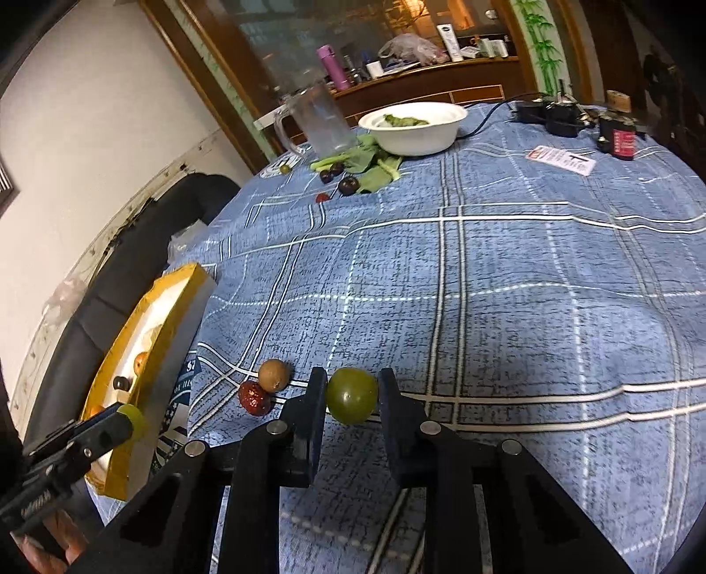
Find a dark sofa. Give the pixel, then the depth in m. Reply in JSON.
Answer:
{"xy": [146, 247], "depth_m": 0.920}

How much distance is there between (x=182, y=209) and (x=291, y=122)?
2.156 feet

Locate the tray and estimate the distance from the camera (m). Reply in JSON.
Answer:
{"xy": [177, 318], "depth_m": 0.253}

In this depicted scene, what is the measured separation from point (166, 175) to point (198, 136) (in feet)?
1.156

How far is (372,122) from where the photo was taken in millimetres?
327

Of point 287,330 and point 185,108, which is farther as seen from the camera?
point 185,108

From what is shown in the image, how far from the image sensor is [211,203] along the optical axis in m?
1.159

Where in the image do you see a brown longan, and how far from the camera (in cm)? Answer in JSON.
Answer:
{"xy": [274, 374], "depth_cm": 17.2}

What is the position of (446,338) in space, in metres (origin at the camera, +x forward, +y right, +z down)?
(0.152, 0.057, 0.020)

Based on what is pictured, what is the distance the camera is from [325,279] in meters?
0.231

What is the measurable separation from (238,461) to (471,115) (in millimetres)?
548

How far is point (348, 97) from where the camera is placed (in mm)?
864

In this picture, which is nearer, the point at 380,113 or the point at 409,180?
the point at 409,180

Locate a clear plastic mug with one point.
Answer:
(322,119)

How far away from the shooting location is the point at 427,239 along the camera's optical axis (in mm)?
208

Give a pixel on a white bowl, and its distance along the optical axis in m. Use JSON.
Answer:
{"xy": [415, 128], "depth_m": 0.260}

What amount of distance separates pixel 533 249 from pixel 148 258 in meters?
1.265

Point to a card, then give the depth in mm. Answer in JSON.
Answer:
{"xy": [561, 159], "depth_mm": 209}

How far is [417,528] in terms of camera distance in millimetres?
92

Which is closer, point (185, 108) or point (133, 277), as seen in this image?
point (133, 277)

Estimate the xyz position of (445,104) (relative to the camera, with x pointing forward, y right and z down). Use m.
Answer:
(0.311, 0.148, -0.305)

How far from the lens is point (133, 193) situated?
98.8 centimetres

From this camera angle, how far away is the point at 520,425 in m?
0.103
